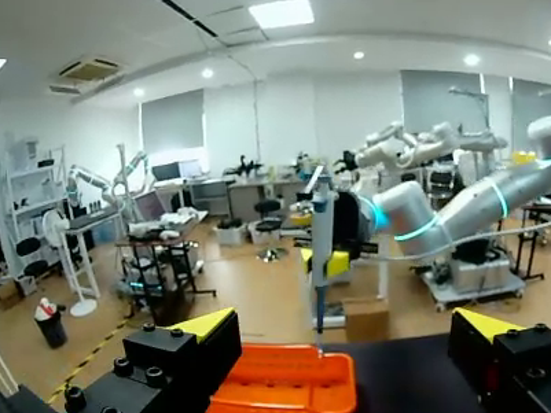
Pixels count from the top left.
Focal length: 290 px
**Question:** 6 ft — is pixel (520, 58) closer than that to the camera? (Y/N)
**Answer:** N

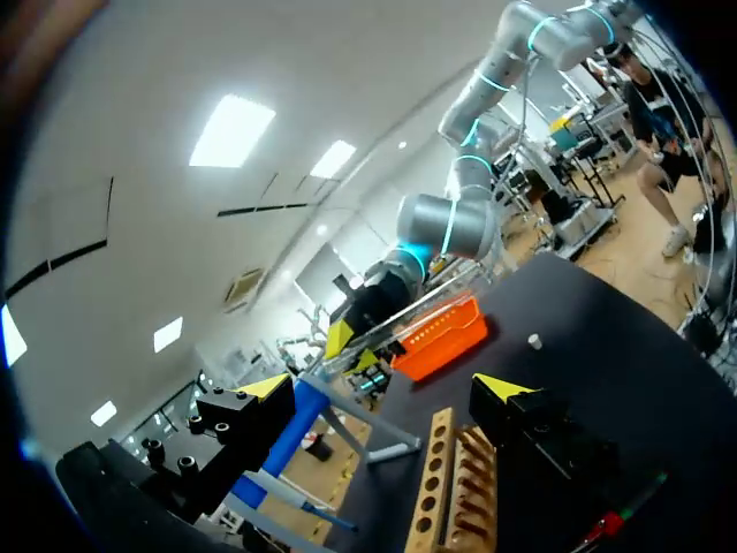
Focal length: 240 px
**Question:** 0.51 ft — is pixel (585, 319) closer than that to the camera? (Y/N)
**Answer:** N

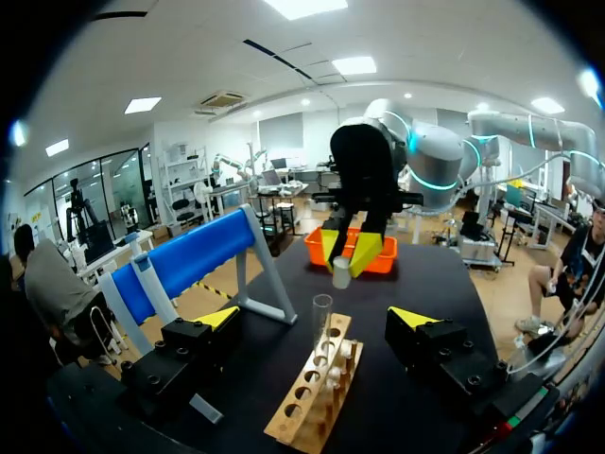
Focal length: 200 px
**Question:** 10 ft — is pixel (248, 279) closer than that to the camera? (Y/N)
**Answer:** Y

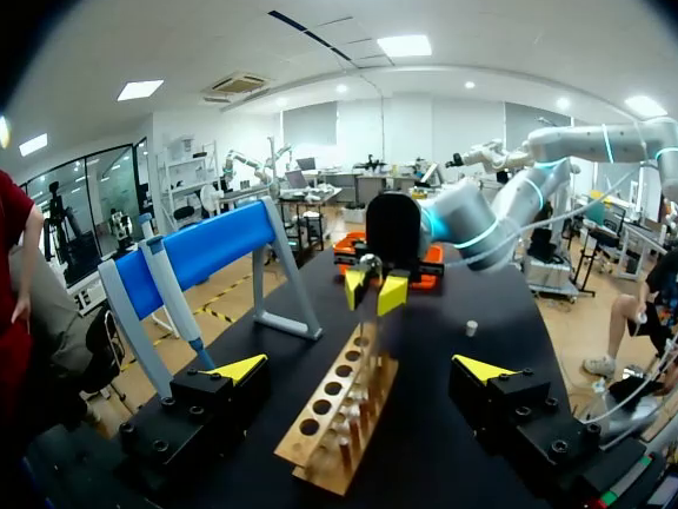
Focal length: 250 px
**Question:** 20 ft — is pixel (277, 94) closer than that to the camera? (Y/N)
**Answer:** Y

